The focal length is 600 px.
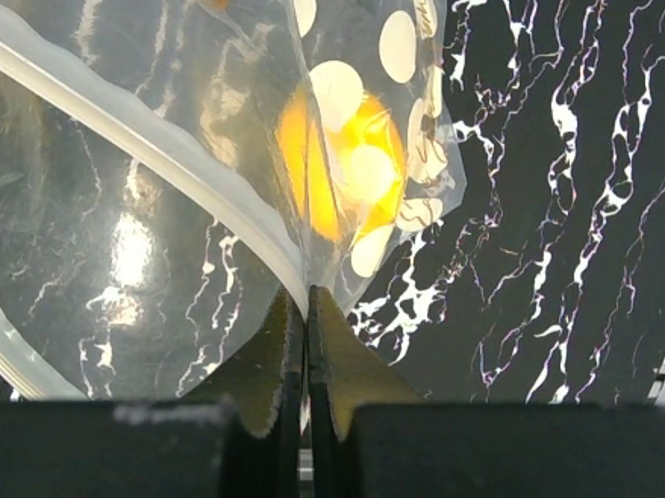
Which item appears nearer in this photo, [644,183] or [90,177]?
[90,177]

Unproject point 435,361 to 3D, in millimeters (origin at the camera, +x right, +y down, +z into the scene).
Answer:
(72, 79, 426)

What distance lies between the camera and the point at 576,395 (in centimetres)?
48.5

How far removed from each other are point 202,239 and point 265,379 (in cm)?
26.1

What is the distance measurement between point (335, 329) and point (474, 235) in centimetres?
29.9

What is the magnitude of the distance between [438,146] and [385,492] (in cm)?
34.4

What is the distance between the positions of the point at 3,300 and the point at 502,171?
0.307m

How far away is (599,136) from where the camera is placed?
399mm

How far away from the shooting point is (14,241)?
306mm

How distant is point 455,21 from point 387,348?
0.214m

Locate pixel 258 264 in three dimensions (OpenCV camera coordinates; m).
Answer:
(-0.045, 0.009, 0.357)

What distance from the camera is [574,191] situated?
409 mm

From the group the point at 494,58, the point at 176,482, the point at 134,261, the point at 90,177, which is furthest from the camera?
the point at 494,58

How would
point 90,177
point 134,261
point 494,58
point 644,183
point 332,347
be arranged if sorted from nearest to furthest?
point 332,347, point 90,177, point 134,261, point 494,58, point 644,183

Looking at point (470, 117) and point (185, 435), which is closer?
point (185, 435)

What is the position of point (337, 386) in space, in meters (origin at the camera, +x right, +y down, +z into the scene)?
(0.001, 0.020, 0.086)

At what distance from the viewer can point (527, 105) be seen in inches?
14.70

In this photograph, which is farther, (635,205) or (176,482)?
(635,205)

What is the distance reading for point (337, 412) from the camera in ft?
0.240

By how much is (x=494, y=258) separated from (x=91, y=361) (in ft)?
0.874

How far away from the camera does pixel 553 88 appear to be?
1.229 feet

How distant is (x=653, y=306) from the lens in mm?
474

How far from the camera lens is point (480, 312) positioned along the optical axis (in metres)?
0.422
